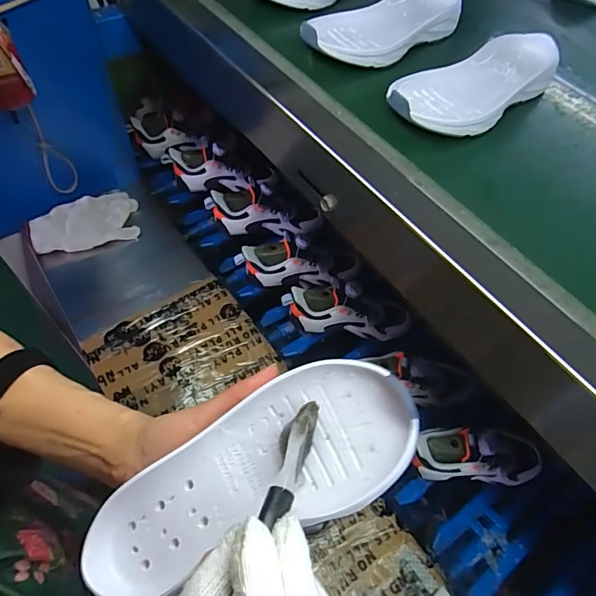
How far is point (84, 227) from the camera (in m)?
0.772
